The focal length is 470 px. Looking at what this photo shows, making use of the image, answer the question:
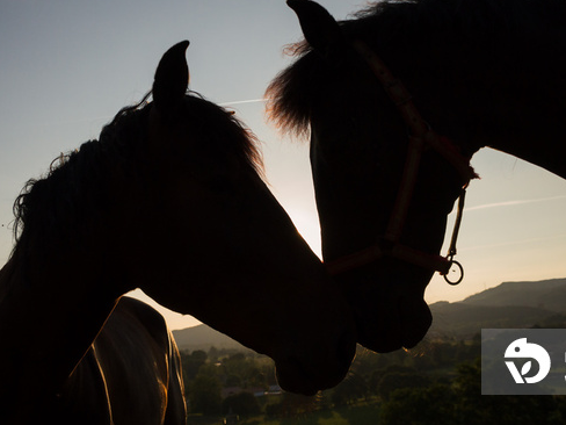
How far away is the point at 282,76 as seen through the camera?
2.68 meters

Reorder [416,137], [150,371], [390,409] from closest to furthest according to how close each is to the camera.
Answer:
[416,137] < [150,371] < [390,409]

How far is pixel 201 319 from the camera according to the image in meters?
2.30

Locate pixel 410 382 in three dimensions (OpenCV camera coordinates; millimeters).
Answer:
(20433, 27191, 76859)

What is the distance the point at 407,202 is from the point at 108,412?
1.95 meters

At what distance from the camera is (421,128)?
7.28ft

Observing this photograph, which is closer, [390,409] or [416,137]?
[416,137]

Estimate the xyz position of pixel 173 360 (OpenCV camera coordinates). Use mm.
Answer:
(-1349, 1820, 6001)

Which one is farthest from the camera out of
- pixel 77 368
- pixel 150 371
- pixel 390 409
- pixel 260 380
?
pixel 260 380

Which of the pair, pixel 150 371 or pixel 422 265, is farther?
pixel 150 371

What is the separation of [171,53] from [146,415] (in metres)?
2.94

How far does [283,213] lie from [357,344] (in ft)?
2.34

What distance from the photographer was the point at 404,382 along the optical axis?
252 ft

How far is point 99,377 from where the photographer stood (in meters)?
2.77

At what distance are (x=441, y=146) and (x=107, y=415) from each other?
7.31 ft

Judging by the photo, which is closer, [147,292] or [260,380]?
[147,292]

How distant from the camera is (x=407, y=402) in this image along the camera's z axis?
5724cm

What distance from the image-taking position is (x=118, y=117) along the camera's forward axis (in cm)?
252

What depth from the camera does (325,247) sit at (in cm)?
242

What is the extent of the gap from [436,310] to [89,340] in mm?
1928

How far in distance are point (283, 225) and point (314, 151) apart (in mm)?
473

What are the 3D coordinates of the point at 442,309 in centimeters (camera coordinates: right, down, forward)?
(117, 71, 349)

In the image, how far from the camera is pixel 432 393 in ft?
189
